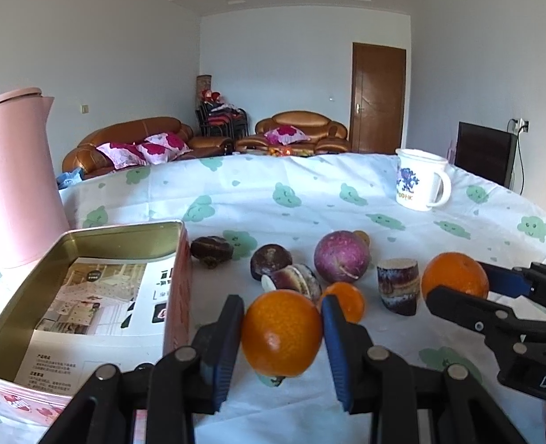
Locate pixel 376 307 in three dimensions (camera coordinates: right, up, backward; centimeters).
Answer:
(9.0, -7.3, -21.5)

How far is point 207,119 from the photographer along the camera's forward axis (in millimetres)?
3935

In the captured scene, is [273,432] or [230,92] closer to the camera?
[273,432]

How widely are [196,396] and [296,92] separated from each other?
4.521 m

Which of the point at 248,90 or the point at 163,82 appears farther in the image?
the point at 248,90

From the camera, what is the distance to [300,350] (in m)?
0.097

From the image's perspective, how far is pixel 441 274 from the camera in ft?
0.443

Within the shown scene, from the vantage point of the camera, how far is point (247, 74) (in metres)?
4.054

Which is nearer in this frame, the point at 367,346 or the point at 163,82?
the point at 367,346

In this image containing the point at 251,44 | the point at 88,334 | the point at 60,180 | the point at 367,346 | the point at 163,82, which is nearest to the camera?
the point at 367,346

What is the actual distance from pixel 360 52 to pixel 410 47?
872 millimetres

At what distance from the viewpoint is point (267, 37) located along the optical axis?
375.2cm

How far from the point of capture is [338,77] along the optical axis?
3.810m

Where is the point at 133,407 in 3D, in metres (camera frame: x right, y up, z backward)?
(-0.043, -0.055, -0.059)

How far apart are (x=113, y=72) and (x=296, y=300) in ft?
11.427

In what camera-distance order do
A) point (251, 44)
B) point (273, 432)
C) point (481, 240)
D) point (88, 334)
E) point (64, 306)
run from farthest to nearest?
point (251, 44), point (481, 240), point (64, 306), point (88, 334), point (273, 432)

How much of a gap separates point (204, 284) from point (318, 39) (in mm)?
4593

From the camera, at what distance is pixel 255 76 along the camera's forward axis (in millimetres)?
4045

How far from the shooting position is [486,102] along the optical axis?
1722 mm

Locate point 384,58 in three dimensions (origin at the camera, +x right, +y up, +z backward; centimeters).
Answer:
(175.8, 265.3, -352.8)

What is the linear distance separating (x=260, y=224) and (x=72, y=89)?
2.900 metres

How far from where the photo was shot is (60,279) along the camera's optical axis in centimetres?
21.9

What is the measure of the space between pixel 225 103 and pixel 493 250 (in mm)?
4619
